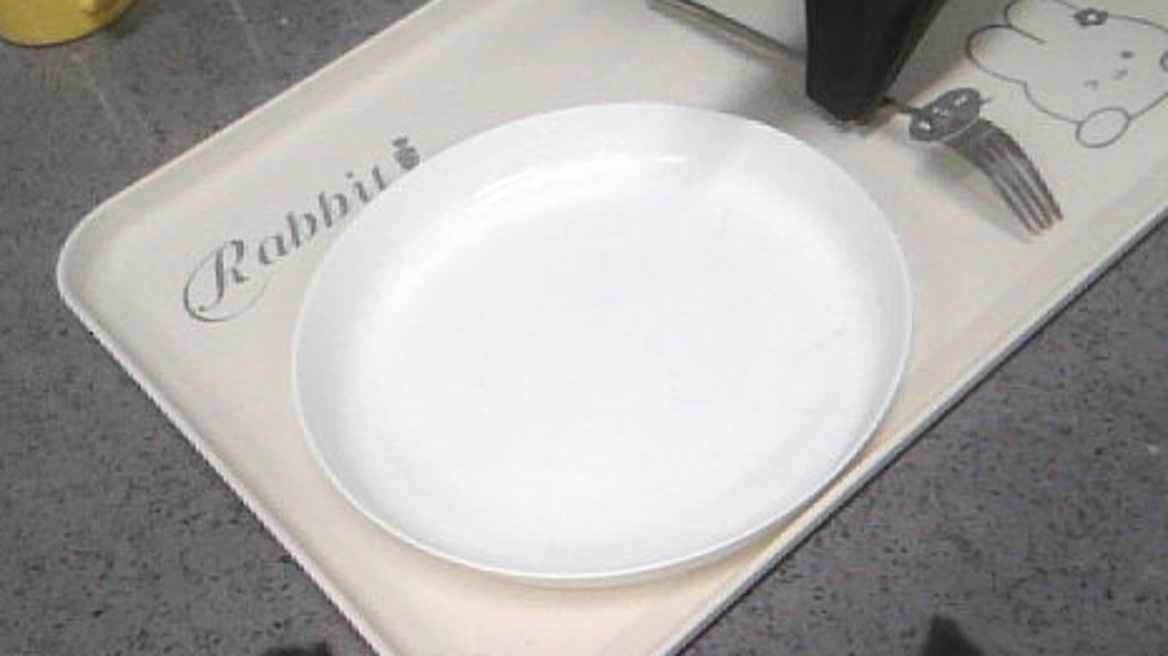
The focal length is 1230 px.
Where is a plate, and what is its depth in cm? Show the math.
Location: (606, 338)
Edges: (295, 344), (908, 344)
Apparent span = 908 - 295 = 613 px
Real span ~ 18.1 cm
Depth = focal length * real span / apparent span = 1230 * 18.1 / 613 = 36.3 cm
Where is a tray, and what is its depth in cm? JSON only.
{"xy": [1124, 49], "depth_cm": 43.1}
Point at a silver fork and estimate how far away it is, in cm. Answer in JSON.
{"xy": [953, 121], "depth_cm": 41.8}
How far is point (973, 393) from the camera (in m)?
0.36
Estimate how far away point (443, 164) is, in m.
0.41
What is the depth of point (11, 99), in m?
0.50
